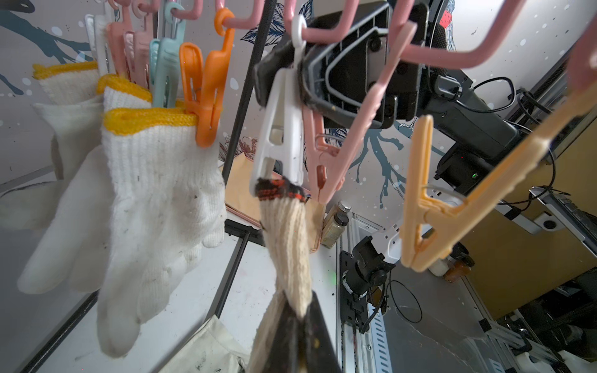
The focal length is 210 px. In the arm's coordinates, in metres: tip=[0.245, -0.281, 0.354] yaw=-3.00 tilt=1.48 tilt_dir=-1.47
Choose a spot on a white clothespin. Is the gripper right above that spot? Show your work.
White clothespin: at (279, 129)
Where the gripper would land: below the picture
Error right in the picture: about -0.030 m
Error up in the picture: about 0.041 m
Picture right, in the arm's axes = (cos(yaw), sin(yaw)) = (cos(-3.00), sin(-3.00)) = (-0.990, -0.141)
Picture up, in the arm's axes = (-sin(yaw), cos(yaw)) = (0.141, -0.990)
Move = error right * picture right + error up * picture up = -0.030 * (-0.990, -0.141) + 0.041 * (0.141, -0.990) = (0.035, -0.036) m
New position = tip + move = (0.245, -0.281) + (0.035, -0.036) = (0.280, -0.317) m
Distance to move = sqrt(0.035^2 + (-0.036)^2) = 0.050 m
Lined up (within 0.02 m)? 0.050 >= 0.02, so no
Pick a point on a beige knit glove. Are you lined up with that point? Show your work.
Beige knit glove: at (287, 233)
Where the gripper would land: below the picture
Error right in the picture: about -0.017 m
Error up in the picture: about 0.004 m
Picture right, in the arm's axes = (cos(yaw), sin(yaw)) = (cos(-3.00), sin(-3.00)) = (-0.990, -0.141)
Picture up, in the arm's axes = (-sin(yaw), cos(yaw)) = (0.141, -0.990)
Move = error right * picture right + error up * picture up = -0.017 * (-0.990, -0.141) + 0.004 * (0.141, -0.990) = (0.017, -0.002) m
New position = tip + move = (0.245, -0.281) + (0.017, -0.002) = (0.262, -0.283) m
Distance to move = sqrt(0.017^2 + (-0.002)^2) = 0.017 m
Lined up (within 0.02 m)? 0.017 < 0.02, so yes
